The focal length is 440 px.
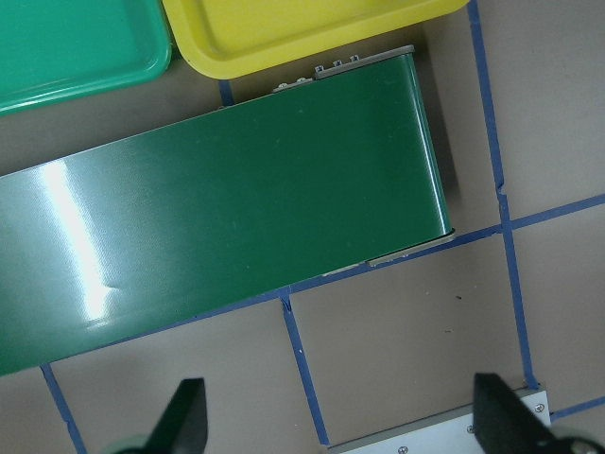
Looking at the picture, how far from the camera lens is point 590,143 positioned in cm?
44.0

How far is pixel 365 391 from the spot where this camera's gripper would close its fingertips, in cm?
34.0

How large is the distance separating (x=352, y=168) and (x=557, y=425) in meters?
0.411

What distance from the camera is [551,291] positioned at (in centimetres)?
47.2

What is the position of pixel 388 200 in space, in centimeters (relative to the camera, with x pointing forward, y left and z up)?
(35.8, -6.9, 2.2)

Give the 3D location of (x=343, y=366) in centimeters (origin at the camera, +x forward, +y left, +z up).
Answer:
(46.4, -4.1, -14.7)

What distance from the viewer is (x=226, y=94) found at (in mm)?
396

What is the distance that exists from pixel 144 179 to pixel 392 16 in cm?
24.4

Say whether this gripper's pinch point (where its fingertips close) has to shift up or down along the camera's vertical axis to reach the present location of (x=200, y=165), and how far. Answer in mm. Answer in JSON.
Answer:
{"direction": "up", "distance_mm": 105}

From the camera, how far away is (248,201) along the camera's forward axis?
0.348m

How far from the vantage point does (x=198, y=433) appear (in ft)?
0.444

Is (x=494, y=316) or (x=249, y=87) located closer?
(x=249, y=87)

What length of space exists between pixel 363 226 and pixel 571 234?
252 millimetres

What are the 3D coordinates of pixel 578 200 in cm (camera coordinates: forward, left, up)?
(45.3, -28.2, 2.7)

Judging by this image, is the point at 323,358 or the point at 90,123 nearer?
the point at 90,123

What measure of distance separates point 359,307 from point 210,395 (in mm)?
180

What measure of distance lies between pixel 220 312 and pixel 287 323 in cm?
6.8

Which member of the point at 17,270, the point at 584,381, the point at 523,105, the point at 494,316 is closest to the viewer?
the point at 17,270

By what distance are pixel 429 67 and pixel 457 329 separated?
0.881 feet

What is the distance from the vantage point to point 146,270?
350 mm

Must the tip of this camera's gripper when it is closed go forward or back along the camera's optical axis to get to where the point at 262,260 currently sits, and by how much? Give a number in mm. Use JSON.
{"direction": "forward", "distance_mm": 197}

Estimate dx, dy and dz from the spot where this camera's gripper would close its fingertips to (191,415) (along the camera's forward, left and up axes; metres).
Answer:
(-0.032, 0.045, 0.003)

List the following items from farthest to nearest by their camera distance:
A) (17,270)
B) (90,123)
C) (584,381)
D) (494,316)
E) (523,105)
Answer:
1. (584,381)
2. (494,316)
3. (523,105)
4. (90,123)
5. (17,270)

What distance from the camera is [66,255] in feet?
1.125

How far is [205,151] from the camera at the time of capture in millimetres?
338

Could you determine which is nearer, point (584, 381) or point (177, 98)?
point (177, 98)

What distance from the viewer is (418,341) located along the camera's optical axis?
468 millimetres
